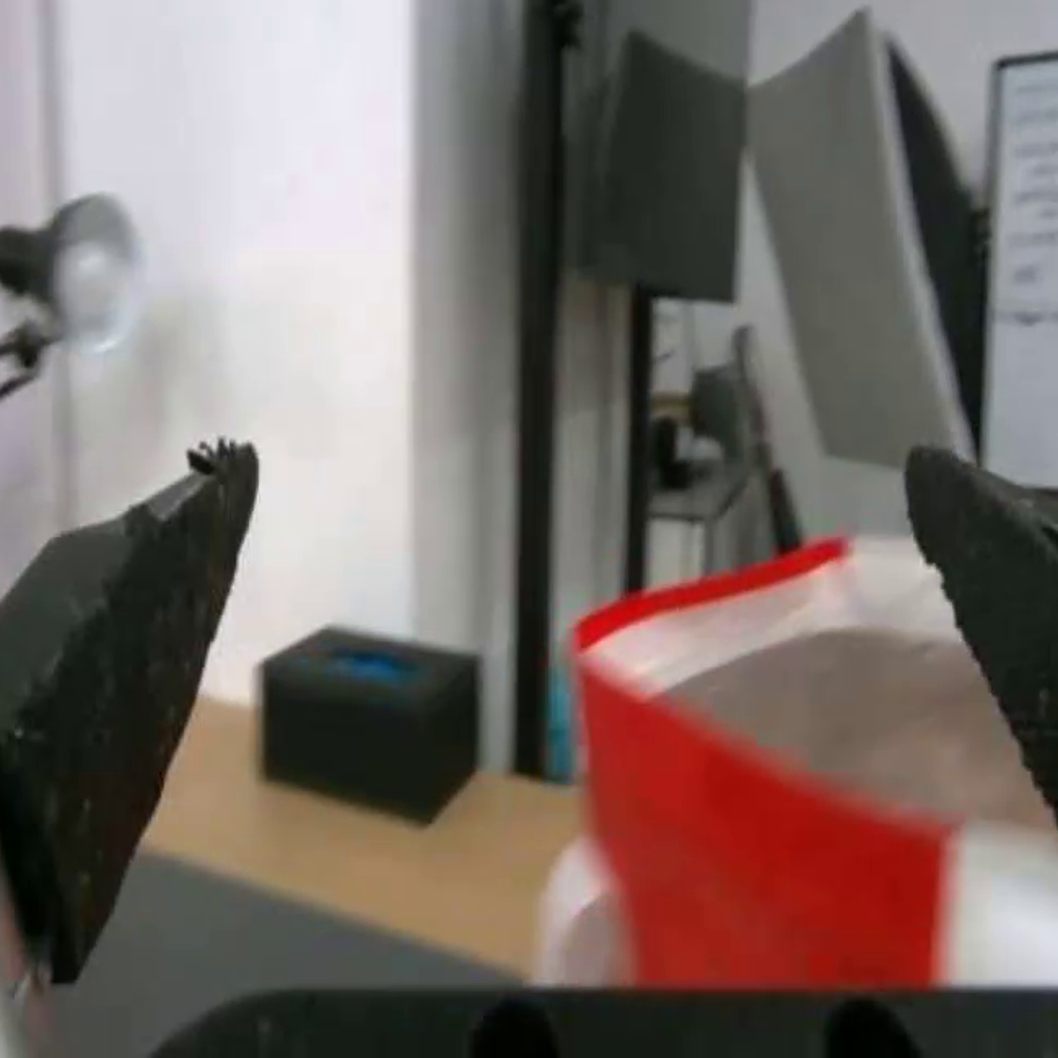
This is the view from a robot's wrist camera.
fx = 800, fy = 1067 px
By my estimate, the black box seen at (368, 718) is 77 cm from the camera.
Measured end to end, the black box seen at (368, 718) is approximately 22 cm.
